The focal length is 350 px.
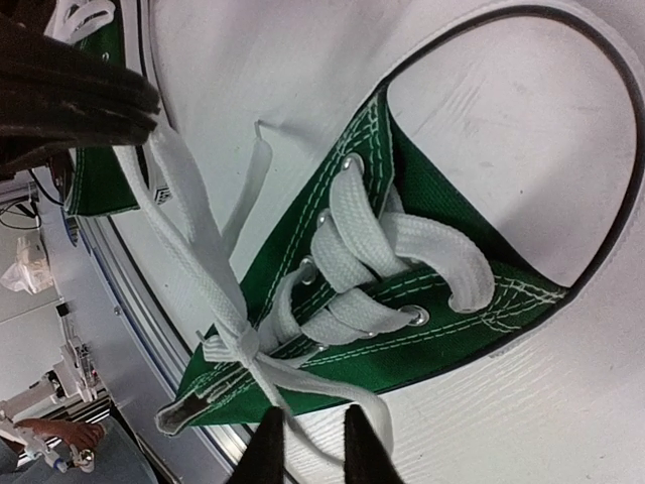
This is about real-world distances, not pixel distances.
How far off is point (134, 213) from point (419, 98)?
28.2 centimetres

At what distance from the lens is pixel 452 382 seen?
136 millimetres

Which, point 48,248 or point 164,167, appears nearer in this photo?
point 164,167

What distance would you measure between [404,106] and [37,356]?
203.0cm

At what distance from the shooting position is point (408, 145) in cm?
7.9

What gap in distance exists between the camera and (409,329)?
10.0cm

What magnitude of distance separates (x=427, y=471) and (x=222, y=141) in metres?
0.218

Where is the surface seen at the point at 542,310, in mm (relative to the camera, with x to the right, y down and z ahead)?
(61, 18, 79)

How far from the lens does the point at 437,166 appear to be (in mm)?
75

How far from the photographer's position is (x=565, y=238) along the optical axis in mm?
65

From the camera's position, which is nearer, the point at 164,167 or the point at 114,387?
the point at 164,167

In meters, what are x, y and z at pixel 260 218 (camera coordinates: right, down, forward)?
(-0.029, -0.012, 0.181)

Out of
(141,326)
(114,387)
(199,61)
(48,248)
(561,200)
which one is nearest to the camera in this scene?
(561,200)

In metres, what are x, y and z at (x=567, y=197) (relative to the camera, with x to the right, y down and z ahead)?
(0.055, -0.010, 0.061)

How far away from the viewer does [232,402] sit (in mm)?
161

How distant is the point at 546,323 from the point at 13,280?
101.5cm

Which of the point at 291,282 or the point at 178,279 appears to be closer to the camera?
the point at 291,282

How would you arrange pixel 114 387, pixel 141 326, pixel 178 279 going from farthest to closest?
1. pixel 114 387
2. pixel 141 326
3. pixel 178 279

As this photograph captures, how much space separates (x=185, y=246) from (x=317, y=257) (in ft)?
0.118

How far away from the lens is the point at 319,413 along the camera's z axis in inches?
7.81

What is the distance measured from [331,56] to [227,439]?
309mm

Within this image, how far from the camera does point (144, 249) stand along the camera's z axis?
28.8 cm

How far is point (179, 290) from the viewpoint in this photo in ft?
0.868
